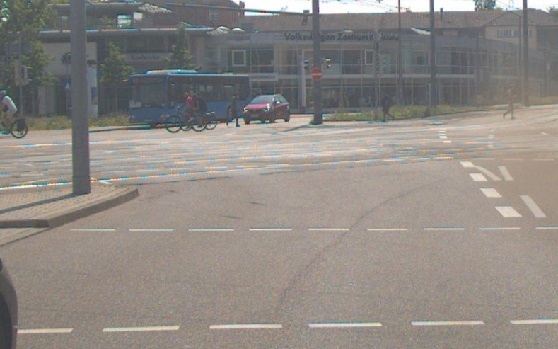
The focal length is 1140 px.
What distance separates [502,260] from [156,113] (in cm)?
5427

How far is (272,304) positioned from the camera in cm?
873

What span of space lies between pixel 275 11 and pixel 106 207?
4379 cm

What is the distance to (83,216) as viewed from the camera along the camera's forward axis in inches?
586

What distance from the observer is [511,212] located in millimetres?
15675

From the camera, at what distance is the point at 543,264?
10.6 metres

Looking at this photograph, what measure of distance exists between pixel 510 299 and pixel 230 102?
168ft

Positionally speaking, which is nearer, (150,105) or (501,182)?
(501,182)

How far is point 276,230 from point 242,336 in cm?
611

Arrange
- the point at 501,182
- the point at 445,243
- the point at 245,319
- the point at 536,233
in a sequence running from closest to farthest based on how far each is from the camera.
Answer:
the point at 245,319 < the point at 445,243 < the point at 536,233 < the point at 501,182

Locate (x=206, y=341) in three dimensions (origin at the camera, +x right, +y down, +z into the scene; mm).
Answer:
(-452, 1006, 7430)

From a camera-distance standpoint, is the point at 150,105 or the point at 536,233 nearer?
the point at 536,233

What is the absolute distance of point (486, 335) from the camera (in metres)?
7.50

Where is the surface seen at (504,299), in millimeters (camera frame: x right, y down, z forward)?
(1739, 924, 8771)

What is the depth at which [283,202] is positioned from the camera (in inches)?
686

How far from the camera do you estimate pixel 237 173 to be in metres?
22.9

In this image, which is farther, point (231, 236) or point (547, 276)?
point (231, 236)

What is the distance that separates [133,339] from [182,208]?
8782 millimetres

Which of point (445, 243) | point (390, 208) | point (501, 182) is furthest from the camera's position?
point (501, 182)

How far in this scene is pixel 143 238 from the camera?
13.0 meters

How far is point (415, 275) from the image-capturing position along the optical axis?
10.1m

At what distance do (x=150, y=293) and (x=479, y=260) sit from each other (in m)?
3.39

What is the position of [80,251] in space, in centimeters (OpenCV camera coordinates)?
(-200, 73, 1193)
